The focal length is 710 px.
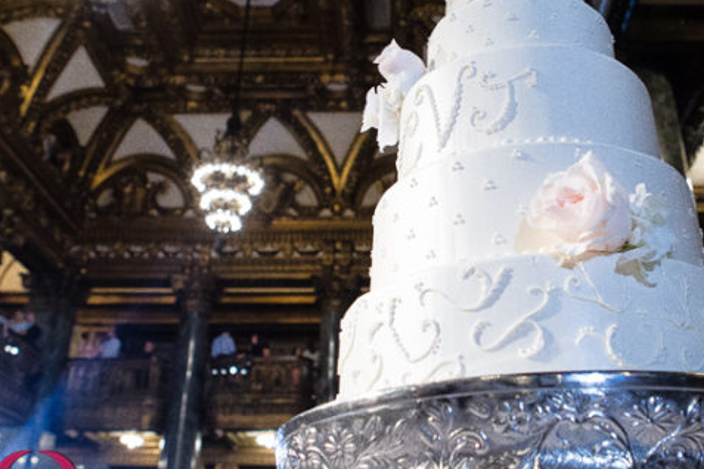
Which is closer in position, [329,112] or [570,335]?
[570,335]

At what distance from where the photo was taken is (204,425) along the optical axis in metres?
14.4

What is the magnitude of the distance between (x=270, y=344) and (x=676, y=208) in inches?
680

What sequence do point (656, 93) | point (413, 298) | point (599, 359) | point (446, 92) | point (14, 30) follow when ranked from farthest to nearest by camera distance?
point (14, 30)
point (656, 93)
point (446, 92)
point (413, 298)
point (599, 359)

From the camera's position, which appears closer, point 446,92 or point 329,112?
point 446,92

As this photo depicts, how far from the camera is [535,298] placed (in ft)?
5.21

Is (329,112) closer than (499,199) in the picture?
No

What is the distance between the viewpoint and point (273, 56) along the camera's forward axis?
1367cm

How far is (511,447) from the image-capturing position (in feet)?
3.98

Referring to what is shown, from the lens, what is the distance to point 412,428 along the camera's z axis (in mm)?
1305

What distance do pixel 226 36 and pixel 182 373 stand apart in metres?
6.46

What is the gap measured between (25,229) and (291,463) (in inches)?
514

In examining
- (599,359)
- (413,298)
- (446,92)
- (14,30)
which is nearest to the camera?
(599,359)

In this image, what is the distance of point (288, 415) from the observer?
1376 cm

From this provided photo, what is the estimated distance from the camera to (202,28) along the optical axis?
44.2ft

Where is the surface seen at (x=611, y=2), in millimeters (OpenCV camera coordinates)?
(2252, -2014, 5791)

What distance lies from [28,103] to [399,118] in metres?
12.1

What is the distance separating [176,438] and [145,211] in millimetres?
4875

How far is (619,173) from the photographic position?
1.86 meters

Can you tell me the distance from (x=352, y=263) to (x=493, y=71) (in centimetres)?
1315

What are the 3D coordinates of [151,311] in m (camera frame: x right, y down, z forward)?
(-4.77, 1.82, 18.10)

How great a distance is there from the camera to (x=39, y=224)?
14.0m

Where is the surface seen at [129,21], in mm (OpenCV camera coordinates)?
(-4001, -3882, 13099)
